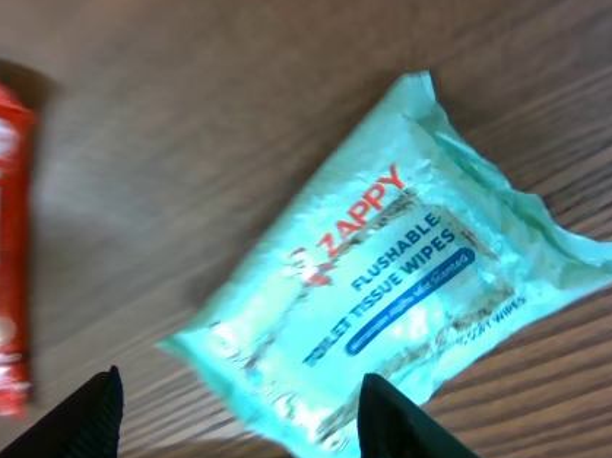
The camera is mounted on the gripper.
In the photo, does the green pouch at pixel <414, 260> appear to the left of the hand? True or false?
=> False.
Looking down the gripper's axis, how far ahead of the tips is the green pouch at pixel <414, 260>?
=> 4.6 cm from the fingertips.
